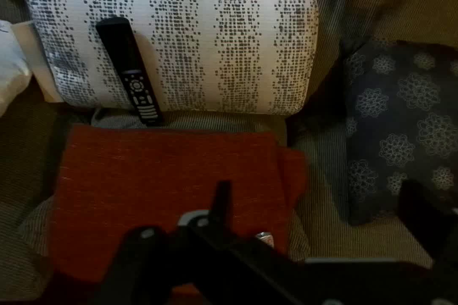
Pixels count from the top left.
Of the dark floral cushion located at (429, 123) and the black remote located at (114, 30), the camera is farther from the dark floral cushion.
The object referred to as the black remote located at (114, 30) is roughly 23.2 cm long.
